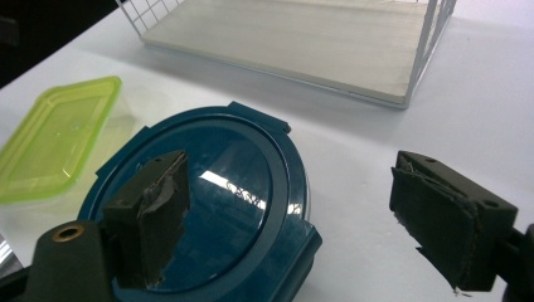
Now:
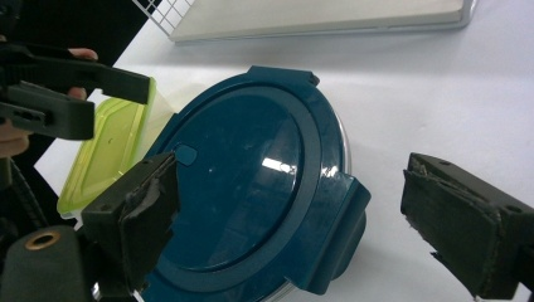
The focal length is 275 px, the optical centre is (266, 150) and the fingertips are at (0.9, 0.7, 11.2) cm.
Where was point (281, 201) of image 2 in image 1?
[247, 235]
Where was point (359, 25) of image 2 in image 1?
[324, 83]
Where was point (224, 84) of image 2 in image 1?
[203, 111]
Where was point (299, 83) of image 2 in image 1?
[274, 130]
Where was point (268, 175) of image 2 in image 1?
[238, 209]
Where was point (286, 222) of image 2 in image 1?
[249, 255]
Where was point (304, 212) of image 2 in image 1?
[267, 248]
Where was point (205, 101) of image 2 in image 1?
[182, 122]
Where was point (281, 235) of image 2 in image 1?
[243, 267]
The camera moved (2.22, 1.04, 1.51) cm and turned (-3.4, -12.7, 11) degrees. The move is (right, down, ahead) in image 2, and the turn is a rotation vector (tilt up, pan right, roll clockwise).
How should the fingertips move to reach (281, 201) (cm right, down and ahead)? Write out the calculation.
In image 1: (247, 235)
Lens distortion: small
Corrected for the turn = (247, 235) rotated by (3.4, 12.7, -11) degrees = (323, 215)
Parallax in x = 323 − 281 = 42 px
Pixels from centre = 323 − 266 = 57 px
Depth = (focal length × move right − pixels from centre × move ahead) ÷ parallax = (275 × 2.22 − 57 × 1.51) ÷ 42 = (610.5 − 86.07) ÷ 42 = 524.43 ÷ 42 = 12.5 cm
Right of the camera = (x − centre x) × depth ÷ focal length = (281 − 266) × 12.5 ÷ 275 = 0.7 cm
Down from the camera = (y − centre y) × depth ÷ focal length = (201 − 150) × 12.5 ÷ 275 = 2.3 cm
From the fingertips = (right, down, depth) − fingertips = (0.7, 2.3, 12.5) − (0.9, 0.7, 11.2) = (-0.2, 1.6, 1.3) cm
Between the fingers? no
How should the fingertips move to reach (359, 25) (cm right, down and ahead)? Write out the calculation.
In image 1: (324, 83)
Lens distortion: small
Corrected for the turn = (324, 83) rotated by (3.4, 12.7, -11) degrees = (376, 43)
Parallax in y = 43 − 25 = 18 px
Pixels from centre = 43 − 150 = -107 px
Depth = (focal length × move down − pixels from centre × move ahead) ÷ parallax = (275 × 1.04 − (-107) × 1.51) ÷ 18 = (286 − (-161.57)) ÷ 18 = 447.57 ÷ 18 = 24.9 cm
Right of the camera = (x − centre x) × depth ÷ focal length = (359 − 266) × 24.9 ÷ 275 = 8.4 cm
Down from the camera = (y − centre y) × depth ÷ focal length = (25 − 150) × 24.9 ÷ 275 = -11.3 cm
From the fingertips = (right, down, depth) − fingertips = (8.4, -11.3, 24.9) − (0.9, 0.7, 11.2) = (7.5, -12.0, 13.7) cm
Between the fingers? no
